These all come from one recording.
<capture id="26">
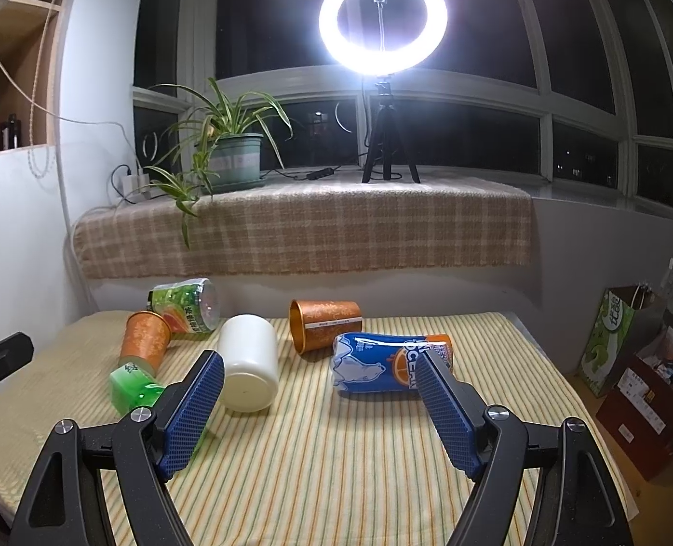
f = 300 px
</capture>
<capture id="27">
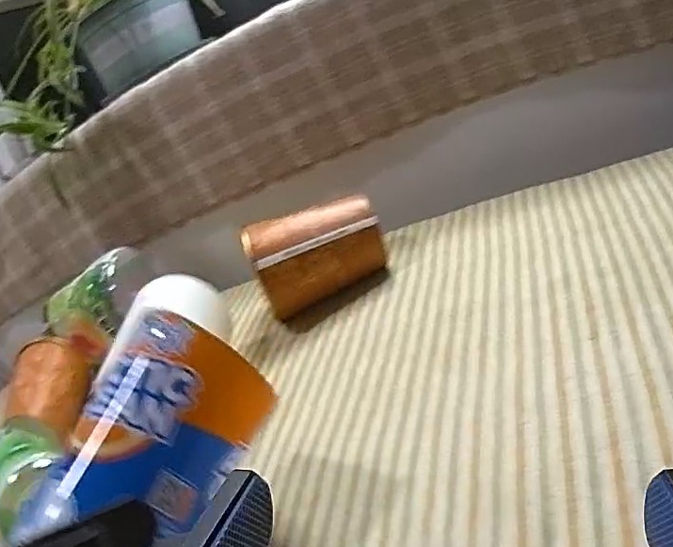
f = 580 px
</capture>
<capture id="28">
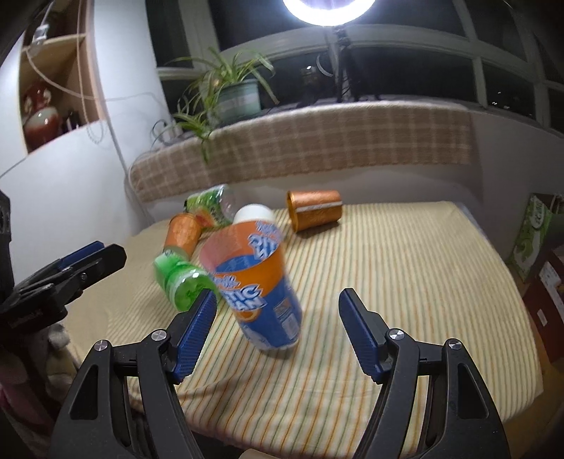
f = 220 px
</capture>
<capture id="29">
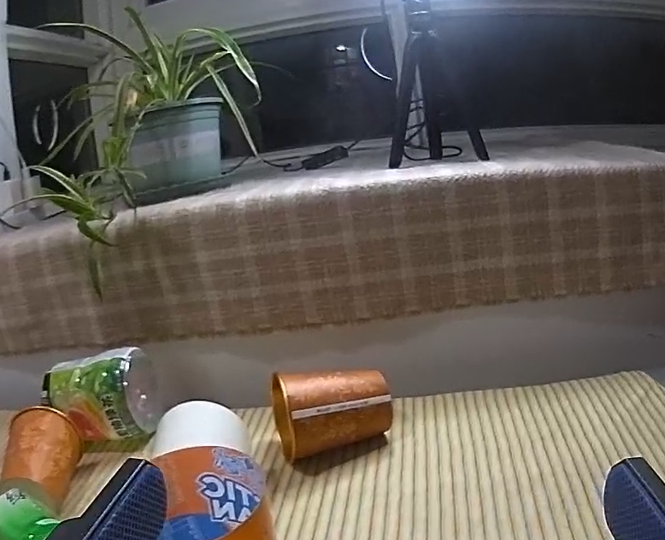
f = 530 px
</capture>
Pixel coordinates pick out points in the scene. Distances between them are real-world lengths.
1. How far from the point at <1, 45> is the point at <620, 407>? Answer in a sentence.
The distance from the point at <620, 407> to the point at <1, 45> is 1036 millimeters.
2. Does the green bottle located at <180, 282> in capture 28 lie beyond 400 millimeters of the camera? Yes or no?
no
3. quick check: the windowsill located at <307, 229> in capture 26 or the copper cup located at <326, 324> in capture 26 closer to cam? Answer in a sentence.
In the depth comparison of the windowsill located at <307, 229> in capture 26 and the copper cup located at <326, 324> in capture 26, the closer one is the copper cup.
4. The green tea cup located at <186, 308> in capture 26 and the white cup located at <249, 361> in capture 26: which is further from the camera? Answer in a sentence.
Of the two, the green tea cup located at <186, 308> in capture 26 and the white cup located at <249, 361> in capture 26, the farther is the green tea cup.
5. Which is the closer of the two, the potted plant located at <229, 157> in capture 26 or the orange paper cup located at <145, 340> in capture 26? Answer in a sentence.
Weighing the potted plant located at <229, 157> in capture 26 against the orange paper cup located at <145, 340> in capture 26 for camera distance, the nearer is the orange paper cup.
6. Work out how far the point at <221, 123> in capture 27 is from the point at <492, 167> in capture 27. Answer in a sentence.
The distance from the point at <221, 123> in capture 27 to the point at <492, 167> in capture 27 is 224 millimeters.
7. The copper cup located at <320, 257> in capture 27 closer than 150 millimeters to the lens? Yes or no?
no
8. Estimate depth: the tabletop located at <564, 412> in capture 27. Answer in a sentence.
The camera sees the tabletop located at <564, 412> in capture 27 at a depth of 209 millimeters.
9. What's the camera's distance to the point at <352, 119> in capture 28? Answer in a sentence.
The distance between the camera and the point at <352, 119> in capture 28 comes out to 352 millimeters.
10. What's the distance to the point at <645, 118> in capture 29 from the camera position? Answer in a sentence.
The point at <645, 118> in capture 29 is at a depth of 1112 millimeters.
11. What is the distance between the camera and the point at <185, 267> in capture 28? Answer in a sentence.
Measured from the camera, the point at <185, 267> in capture 28 is 251 millimeters away.
